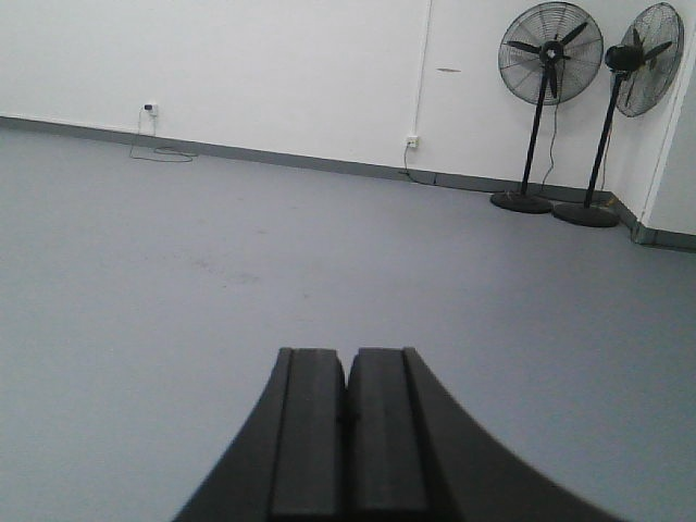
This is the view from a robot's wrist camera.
distance camera to the point at [87, 112] = 435 centimeters
camera range to the point at [476, 384] = 166 centimeters
distant one of the point at [194, 23], the point at [423, 245] = The point at [194, 23]
the point at [650, 85] or the point at [318, 131] nearer camera = The point at [650, 85]
camera-to-point at [527, 377] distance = 172 centimeters
